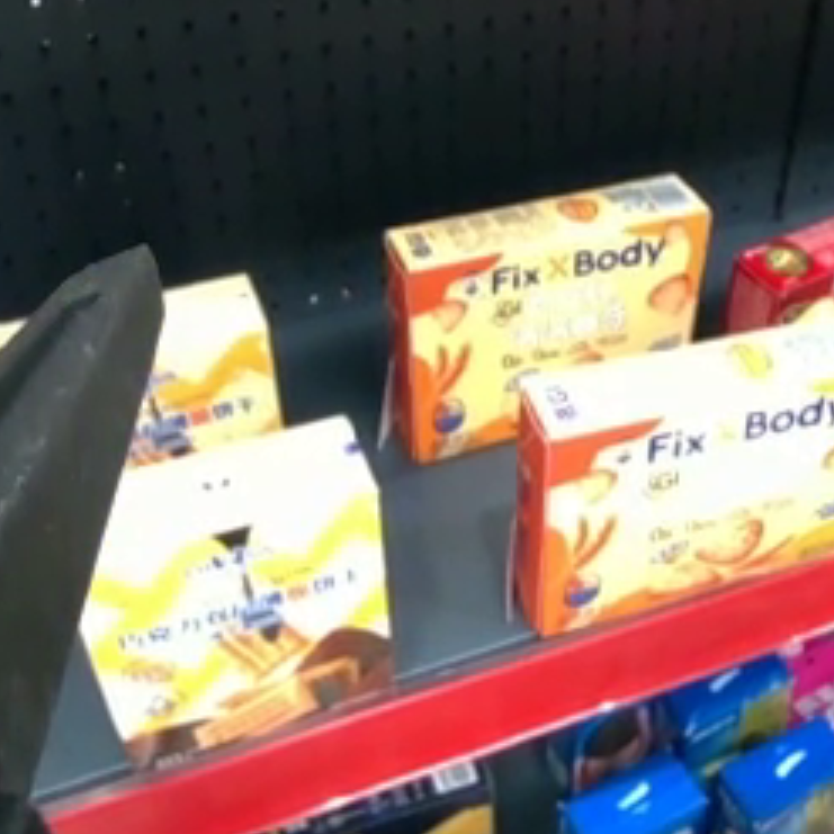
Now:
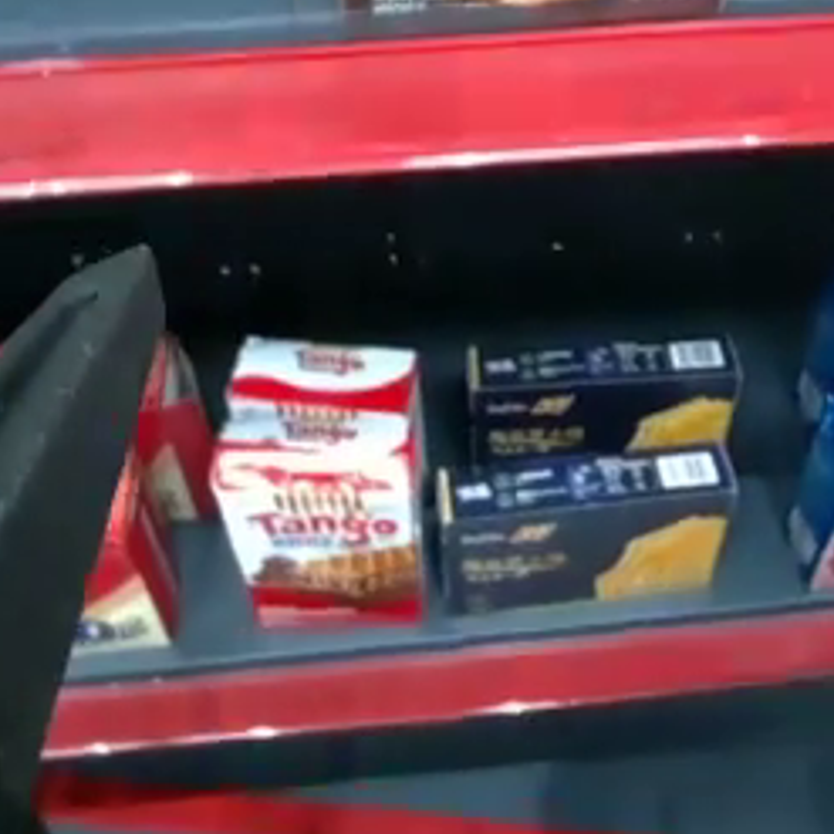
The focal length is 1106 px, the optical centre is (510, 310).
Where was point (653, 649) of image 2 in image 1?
out of view
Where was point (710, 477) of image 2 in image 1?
out of view
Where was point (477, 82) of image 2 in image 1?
[237, 783]
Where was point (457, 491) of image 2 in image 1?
out of view
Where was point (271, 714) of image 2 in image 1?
out of view
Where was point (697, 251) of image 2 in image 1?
hidden
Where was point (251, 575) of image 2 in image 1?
out of view
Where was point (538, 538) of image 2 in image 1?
out of view
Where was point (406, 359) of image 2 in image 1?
out of view
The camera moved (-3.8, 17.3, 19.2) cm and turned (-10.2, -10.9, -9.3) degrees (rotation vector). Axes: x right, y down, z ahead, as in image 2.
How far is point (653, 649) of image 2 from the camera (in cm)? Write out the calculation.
Match in image 1: out of view, so can't triangulate
Estimated depth ≈ 69.8 cm
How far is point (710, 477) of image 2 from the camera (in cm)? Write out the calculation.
Match in image 1: out of view, so can't triangulate
Estimated depth ≈ 62.0 cm
